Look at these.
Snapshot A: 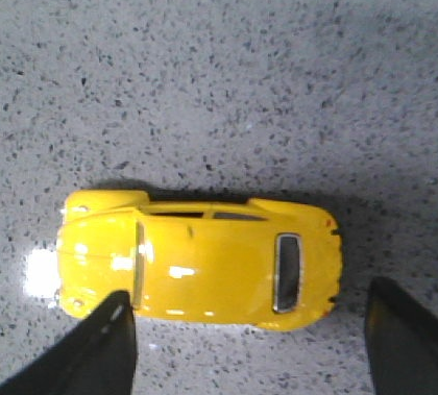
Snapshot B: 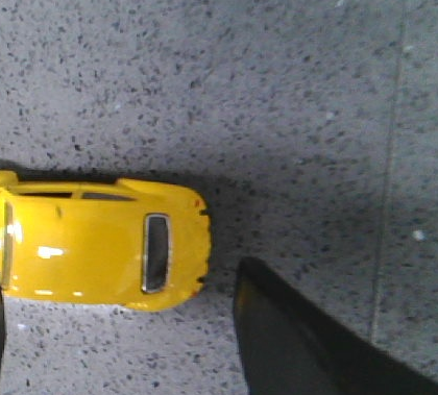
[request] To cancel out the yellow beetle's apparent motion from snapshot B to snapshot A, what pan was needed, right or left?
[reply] Right.
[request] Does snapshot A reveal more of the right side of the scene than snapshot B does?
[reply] No.
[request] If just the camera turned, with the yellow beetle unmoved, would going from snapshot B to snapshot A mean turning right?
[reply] No.
